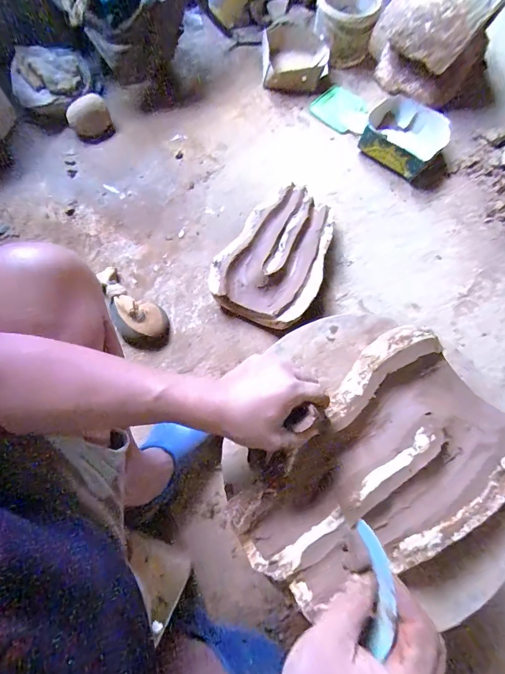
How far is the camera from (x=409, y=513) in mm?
434

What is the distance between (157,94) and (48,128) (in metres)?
0.312

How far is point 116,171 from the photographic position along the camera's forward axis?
3.155 ft

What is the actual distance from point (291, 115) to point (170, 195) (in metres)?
0.426

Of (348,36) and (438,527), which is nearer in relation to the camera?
(438,527)

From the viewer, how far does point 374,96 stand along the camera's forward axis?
1092 millimetres

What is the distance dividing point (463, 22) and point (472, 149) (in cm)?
29.3

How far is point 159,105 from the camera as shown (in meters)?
1.053

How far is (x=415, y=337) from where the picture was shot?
0.481 metres

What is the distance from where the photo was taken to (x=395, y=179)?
99.4 cm

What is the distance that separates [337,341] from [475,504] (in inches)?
10.03

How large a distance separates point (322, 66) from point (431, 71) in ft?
0.975

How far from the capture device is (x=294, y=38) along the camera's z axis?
3.669 feet

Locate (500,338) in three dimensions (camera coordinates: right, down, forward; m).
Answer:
(0.576, 0.003, 0.861)

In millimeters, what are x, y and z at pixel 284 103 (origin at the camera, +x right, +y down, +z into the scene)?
(90, -664, 1052)

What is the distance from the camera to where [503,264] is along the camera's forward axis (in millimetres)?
921

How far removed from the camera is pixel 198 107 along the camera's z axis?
41.30 inches

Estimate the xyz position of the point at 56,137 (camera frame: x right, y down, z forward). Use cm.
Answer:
(-51.3, -52.2, 97.0)

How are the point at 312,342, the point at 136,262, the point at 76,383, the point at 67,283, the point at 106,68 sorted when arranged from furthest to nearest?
the point at 106,68, the point at 136,262, the point at 312,342, the point at 67,283, the point at 76,383

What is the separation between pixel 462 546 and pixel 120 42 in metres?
1.268

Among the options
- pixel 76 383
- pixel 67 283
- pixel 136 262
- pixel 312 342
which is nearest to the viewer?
pixel 76 383

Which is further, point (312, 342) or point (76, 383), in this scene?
point (312, 342)

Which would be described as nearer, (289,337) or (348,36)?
(289,337)
